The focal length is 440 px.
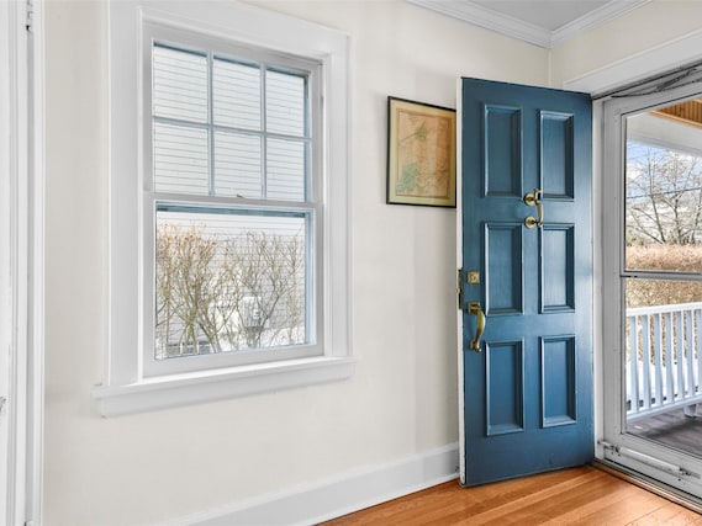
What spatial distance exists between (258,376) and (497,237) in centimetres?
139

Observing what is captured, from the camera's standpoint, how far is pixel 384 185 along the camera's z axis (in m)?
2.17

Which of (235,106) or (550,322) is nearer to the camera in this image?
(235,106)

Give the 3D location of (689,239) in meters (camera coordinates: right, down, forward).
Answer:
(1.70, -0.12, 2.22)

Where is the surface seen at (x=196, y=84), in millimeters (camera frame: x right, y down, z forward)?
(-638, -740, 1800)

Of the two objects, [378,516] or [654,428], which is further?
[654,428]

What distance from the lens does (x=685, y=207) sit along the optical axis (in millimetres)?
2238

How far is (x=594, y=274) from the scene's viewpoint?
8.38 feet

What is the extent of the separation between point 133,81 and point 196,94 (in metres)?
0.25

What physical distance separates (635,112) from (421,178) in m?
1.28

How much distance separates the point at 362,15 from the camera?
2.10m

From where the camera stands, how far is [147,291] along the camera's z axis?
170 cm

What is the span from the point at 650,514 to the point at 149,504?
2.18 meters

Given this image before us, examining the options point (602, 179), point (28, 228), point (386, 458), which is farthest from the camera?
point (602, 179)

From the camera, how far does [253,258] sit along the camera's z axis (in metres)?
1.94

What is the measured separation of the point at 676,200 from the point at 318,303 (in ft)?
6.28

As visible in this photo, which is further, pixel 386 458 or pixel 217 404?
pixel 386 458

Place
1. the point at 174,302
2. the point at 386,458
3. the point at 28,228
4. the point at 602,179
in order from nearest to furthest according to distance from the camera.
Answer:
1. the point at 28,228
2. the point at 174,302
3. the point at 386,458
4. the point at 602,179

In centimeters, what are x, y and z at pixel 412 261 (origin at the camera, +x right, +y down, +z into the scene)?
(32, -1, 226)

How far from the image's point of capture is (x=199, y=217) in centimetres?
182

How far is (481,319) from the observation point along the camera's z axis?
7.25 feet

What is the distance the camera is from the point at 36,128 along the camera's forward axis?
138cm

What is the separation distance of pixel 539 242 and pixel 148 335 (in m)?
1.97
